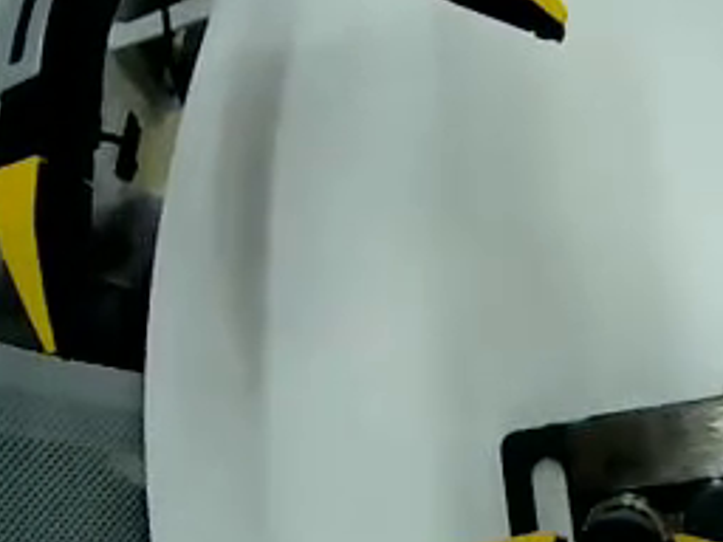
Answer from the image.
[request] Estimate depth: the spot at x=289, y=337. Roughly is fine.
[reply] Along the camera's viewing axis, the spot at x=289, y=337 is 255 mm out.
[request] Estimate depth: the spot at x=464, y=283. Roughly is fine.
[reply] Along the camera's viewing axis, the spot at x=464, y=283 is 223 mm out.
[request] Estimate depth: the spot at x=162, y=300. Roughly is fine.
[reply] Along the camera's viewing axis, the spot at x=162, y=300 is 302 mm out.
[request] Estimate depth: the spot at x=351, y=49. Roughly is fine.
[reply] Along the camera's viewing axis, the spot at x=351, y=49 is 293 mm out.
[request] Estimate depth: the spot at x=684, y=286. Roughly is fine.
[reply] Along the camera's viewing axis, the spot at x=684, y=286 is 182 mm out.
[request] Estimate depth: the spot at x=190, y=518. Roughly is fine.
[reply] Along the camera's viewing axis, the spot at x=190, y=518 is 258 mm out.
